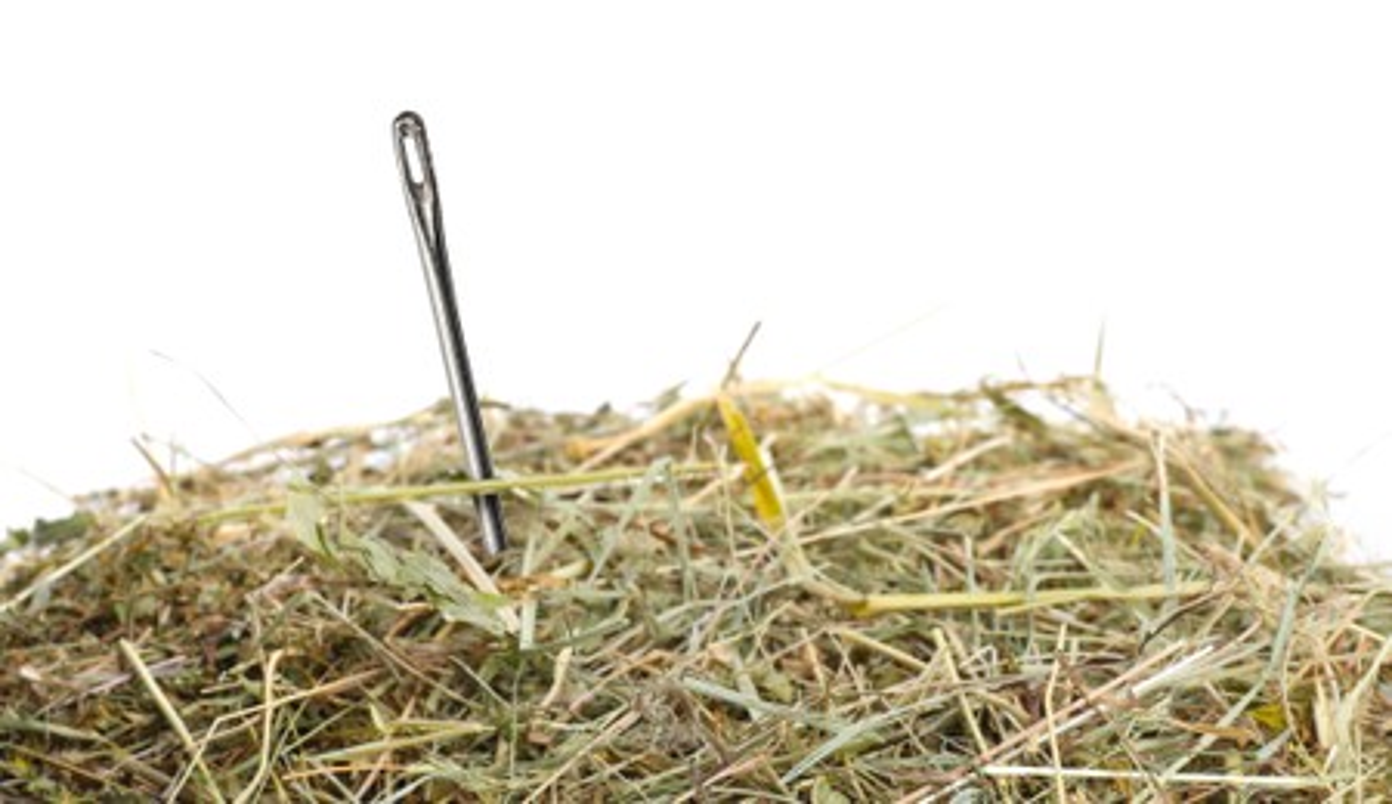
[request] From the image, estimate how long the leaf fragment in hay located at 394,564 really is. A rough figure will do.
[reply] 0.03 m.
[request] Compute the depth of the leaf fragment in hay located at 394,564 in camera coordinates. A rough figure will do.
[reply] 0.41 m.
